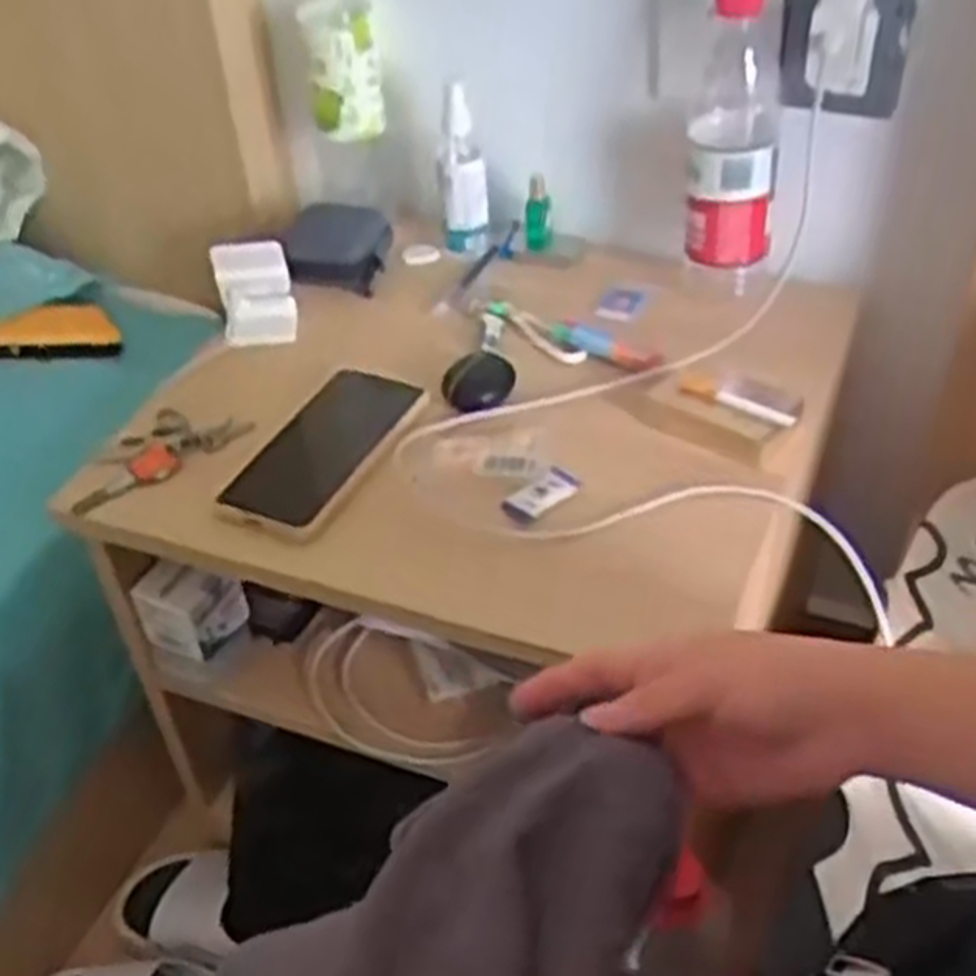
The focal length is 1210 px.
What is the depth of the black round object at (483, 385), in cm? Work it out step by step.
Opposite edges: (441, 381), (516, 381)
Actual size ≈ 5.2 cm
Size in pixels = 516 - 441 = 75 px
Depth = focal length · actual size / size in pixels = 1210 · 5.2 / 75 = 83.9 cm
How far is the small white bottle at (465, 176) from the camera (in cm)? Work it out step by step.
Opposite edges: (450, 80), (472, 248)
Actual size ≈ 13.2 cm
Size in pixels = √((472 - 450)² + (248 - 80)²) = 169 px
Depth = focal length · actual size / size in pixels = 1210 · 13.2 / 169 = 94.5 cm
